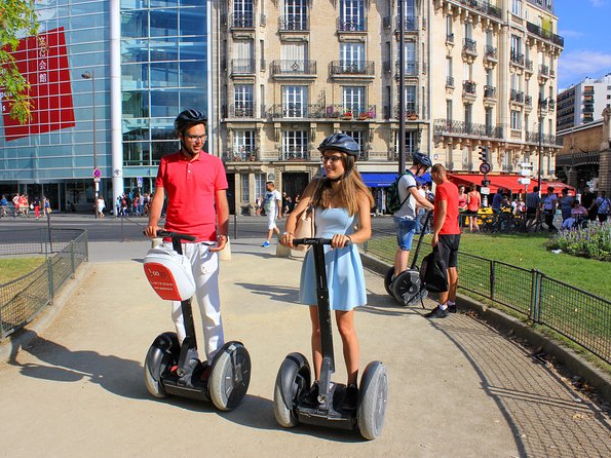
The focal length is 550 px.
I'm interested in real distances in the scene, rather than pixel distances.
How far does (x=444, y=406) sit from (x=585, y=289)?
4.90m

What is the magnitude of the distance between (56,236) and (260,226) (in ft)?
40.5

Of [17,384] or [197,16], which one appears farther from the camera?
[197,16]

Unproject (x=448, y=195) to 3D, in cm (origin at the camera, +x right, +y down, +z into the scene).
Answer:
(170, -40, 662)

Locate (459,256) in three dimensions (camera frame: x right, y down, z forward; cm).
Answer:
(245, 43, 883)

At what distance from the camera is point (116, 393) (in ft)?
13.9

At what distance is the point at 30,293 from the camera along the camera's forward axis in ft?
20.3

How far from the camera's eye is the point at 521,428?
12.1 ft

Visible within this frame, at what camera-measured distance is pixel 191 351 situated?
4.04 m

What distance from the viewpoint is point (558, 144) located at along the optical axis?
5570 cm

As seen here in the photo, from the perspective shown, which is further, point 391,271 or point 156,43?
point 156,43

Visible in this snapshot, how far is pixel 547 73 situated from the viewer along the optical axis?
54006mm

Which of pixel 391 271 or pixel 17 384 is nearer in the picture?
pixel 17 384

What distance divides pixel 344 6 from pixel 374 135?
9.85 m

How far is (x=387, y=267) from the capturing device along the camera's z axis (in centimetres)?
1005

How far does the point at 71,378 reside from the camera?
15.1 ft

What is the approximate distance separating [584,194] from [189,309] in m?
21.1

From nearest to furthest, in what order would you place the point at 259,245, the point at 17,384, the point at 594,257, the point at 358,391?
the point at 358,391
the point at 17,384
the point at 594,257
the point at 259,245

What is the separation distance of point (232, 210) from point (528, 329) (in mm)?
35673

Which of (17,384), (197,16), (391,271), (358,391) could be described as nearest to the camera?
(358,391)

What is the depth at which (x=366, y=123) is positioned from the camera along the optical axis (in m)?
40.7

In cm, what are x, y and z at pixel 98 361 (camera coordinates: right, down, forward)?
(-192, 123, 505)

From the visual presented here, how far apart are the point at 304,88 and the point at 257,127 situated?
4.64m
